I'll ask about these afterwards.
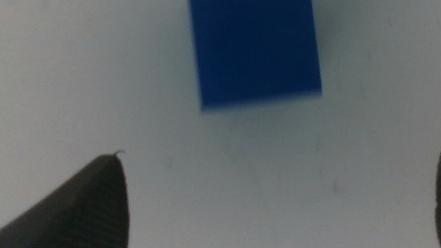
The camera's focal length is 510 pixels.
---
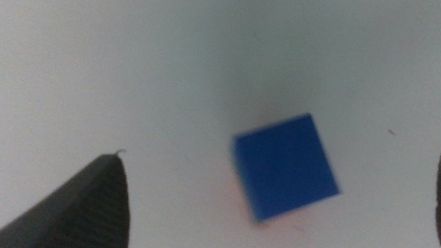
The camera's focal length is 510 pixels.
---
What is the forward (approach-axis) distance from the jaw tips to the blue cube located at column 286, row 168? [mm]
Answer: 151 mm
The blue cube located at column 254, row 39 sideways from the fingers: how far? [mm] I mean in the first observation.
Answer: left: 9 mm
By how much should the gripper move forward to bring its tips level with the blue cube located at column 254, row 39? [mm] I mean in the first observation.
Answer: 90 mm
